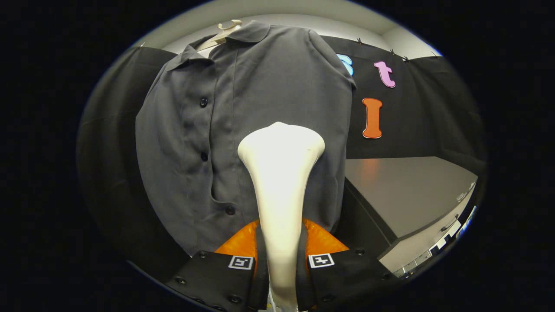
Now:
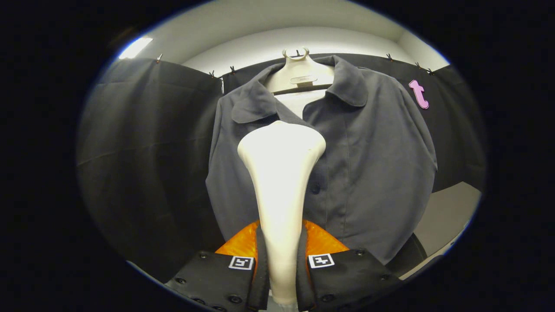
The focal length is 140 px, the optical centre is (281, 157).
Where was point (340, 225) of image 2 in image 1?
[222, 145]
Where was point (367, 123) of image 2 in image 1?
[254, 52]
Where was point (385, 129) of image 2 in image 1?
[274, 54]
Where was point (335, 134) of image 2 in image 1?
[224, 63]
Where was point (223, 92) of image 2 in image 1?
hidden
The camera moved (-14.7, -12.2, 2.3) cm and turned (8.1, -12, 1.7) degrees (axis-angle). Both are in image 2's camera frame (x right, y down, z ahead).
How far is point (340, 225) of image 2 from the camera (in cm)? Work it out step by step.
Match in image 1: (222, 145)
Lens distortion: too large to triangulate
Depth by eye ≈ 19.2 cm
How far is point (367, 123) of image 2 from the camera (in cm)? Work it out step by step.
Match in image 1: (254, 52)
Lens distortion: too large to triangulate
Depth by eye ≈ 17.9 cm
